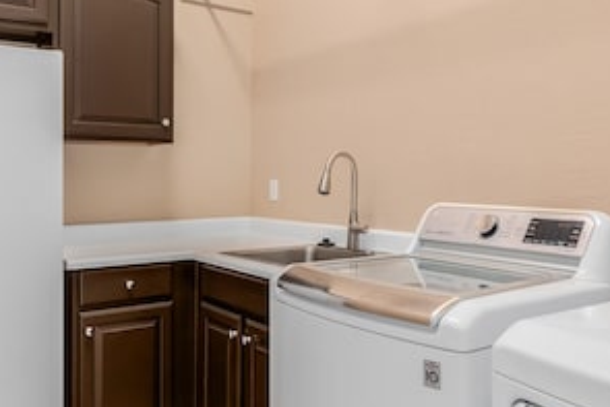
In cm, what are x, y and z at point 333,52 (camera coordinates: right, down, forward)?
(14, -69, 278)

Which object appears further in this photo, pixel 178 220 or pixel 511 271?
pixel 178 220

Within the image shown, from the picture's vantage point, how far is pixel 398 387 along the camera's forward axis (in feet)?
4.09

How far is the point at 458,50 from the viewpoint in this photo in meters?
2.17

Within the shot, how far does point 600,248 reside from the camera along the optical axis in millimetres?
1513

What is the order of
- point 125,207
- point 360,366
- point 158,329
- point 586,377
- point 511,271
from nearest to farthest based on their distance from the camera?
point 586,377 < point 360,366 < point 511,271 < point 158,329 < point 125,207

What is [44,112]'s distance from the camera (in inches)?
85.0

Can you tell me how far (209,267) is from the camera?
2.53 meters

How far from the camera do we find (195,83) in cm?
329

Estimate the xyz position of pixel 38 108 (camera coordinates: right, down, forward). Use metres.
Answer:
(-0.92, -0.33, 2.15)

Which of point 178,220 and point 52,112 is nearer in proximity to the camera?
point 52,112

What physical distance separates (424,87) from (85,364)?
1.67 meters

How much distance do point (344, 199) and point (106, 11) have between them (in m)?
1.32

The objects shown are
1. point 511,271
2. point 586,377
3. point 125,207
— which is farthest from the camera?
point 125,207

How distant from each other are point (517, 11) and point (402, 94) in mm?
582

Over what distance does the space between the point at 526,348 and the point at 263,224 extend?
7.90 feet

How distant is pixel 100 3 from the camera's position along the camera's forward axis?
8.65ft

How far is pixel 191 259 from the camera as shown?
2647 millimetres

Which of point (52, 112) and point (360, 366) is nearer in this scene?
point (360, 366)

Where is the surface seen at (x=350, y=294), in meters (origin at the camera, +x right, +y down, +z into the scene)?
(0.10, 0.20, 1.38)

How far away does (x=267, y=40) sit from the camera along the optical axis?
3.30 meters

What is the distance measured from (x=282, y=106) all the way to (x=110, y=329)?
1395 mm

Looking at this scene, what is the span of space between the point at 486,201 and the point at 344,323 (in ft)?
2.96
